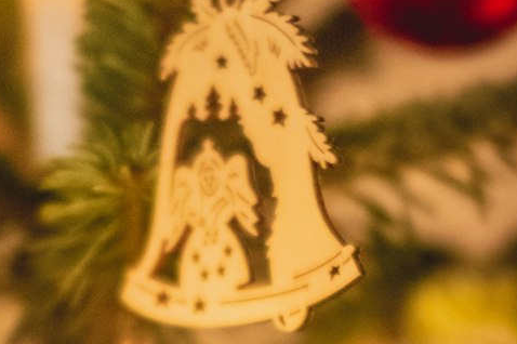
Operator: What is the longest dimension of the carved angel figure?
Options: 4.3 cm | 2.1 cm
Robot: 4.3 cm
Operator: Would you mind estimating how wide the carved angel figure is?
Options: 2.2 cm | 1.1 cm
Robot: 2.2 cm
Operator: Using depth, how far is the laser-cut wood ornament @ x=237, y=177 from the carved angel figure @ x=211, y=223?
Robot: 1.3 cm
